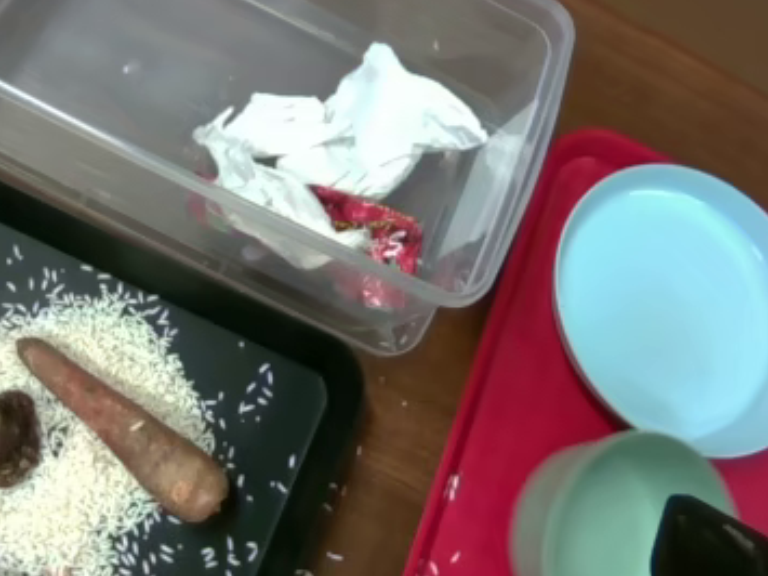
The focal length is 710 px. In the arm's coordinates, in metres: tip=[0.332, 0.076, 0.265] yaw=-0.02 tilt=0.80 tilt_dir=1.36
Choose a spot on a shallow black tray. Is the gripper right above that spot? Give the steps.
Shallow black tray: pixel (299, 401)
Spot straight below the gripper: (208, 523)
Offset right in the image: about 0.045 m
Offset up in the image: about 0.063 m
Image right, in the arm's axes = (cos(yaw), sin(yaw)) = (cos(-0.02), sin(-0.02)) = (1.000, -0.020)
Image up, in the arm's axes = (-sin(yaw), cos(yaw)) = (0.020, 1.000)
Move = offset right * image right + offset up * image up = 0.045 * (1.000, -0.020) + 0.063 * (0.020, 1.000) = (0.046, 0.062) m
Goal = tip + move = (0.332, 0.076) + (0.046, 0.062) = (0.378, 0.138) m
Distance to move = sqrt(0.046^2 + 0.062^2) = 0.077 m
Lined up (within 0.02 m)? 0.077 >= 0.02, so no
